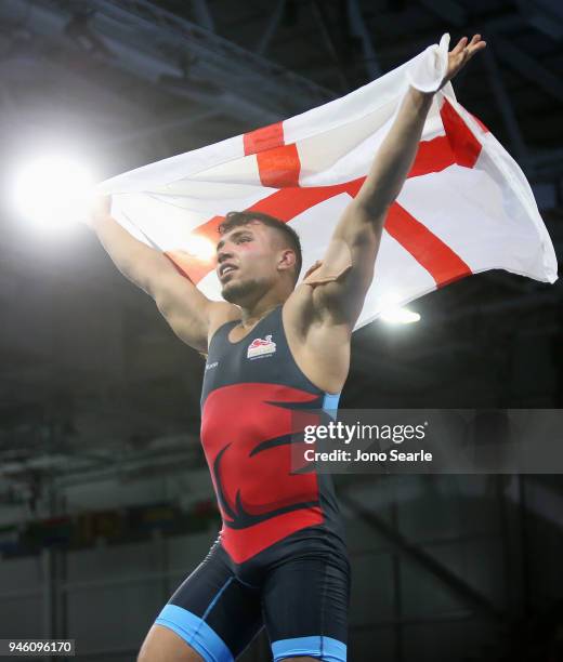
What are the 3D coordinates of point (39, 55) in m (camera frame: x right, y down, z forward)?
(-1.32, -1.51, 6.04)

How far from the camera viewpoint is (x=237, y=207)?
396cm

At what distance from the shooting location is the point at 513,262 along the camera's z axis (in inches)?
146

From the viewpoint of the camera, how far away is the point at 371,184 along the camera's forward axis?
9.99 ft

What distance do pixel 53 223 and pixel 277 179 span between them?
4.89 meters

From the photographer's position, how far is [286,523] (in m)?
3.01

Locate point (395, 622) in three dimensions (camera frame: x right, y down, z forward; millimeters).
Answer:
(1440, 3679, 13922)

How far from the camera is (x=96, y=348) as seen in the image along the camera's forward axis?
11.9 m

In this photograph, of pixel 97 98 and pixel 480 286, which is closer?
pixel 97 98

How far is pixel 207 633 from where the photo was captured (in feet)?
9.92

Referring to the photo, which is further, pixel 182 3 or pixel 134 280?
pixel 182 3

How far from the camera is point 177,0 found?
7.29 metres

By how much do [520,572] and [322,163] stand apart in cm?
1059

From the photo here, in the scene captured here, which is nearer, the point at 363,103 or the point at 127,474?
the point at 363,103

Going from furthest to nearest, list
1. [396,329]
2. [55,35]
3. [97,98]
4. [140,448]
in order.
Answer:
[140,448]
[396,329]
[97,98]
[55,35]

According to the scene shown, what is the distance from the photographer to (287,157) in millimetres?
3828

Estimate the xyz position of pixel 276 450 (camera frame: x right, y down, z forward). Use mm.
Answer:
(-13, 331, 3059)

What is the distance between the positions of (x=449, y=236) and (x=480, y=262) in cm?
14

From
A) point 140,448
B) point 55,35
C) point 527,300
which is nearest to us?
point 55,35

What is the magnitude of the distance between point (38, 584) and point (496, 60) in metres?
10.8

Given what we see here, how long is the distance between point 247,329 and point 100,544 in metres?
12.6

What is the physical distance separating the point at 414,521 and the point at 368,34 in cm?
823

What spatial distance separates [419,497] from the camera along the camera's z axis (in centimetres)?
1424
